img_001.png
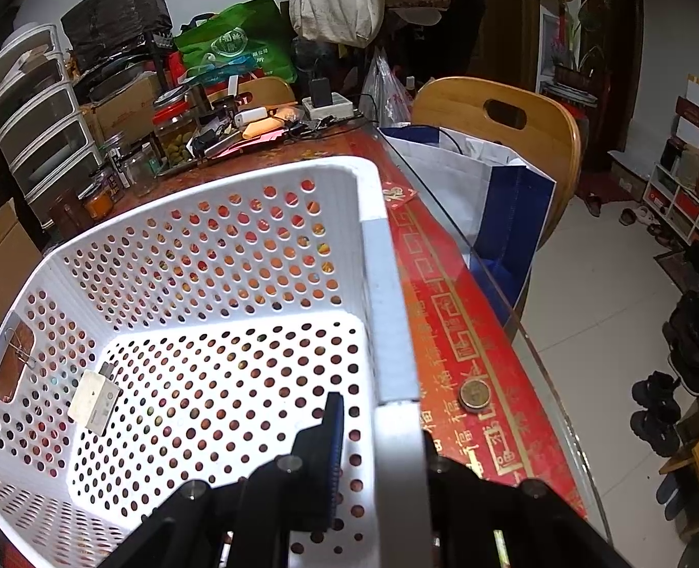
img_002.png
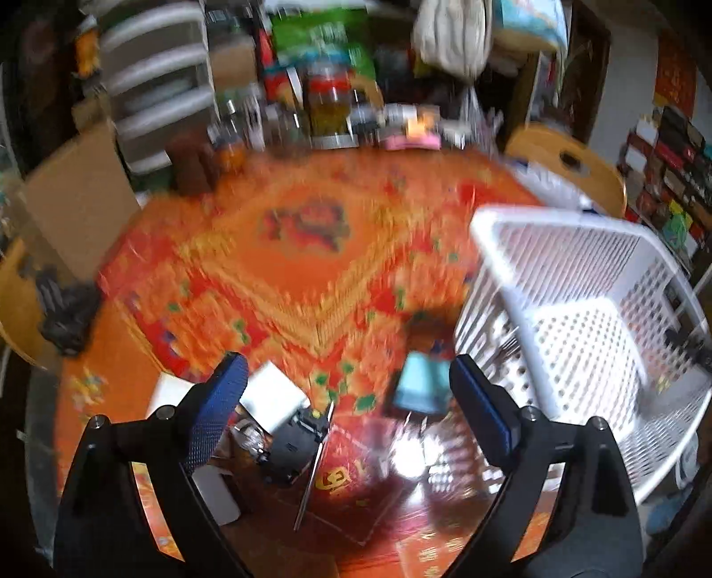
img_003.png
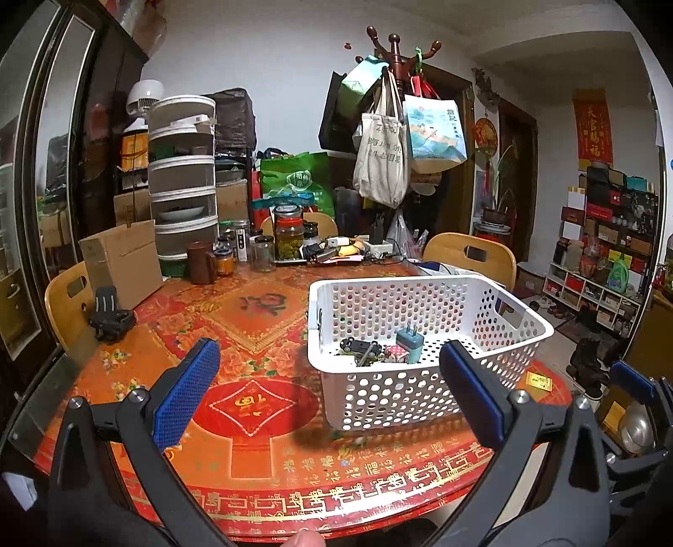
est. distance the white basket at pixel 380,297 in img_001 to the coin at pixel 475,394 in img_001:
0.143 meters
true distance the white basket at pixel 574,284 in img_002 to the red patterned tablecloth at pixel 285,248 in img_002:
0.351 meters
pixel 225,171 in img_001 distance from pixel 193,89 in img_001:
0.280 meters
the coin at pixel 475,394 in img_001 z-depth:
0.193 meters
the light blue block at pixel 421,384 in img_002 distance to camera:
0.193 meters
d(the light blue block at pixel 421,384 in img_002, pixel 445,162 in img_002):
0.493 meters
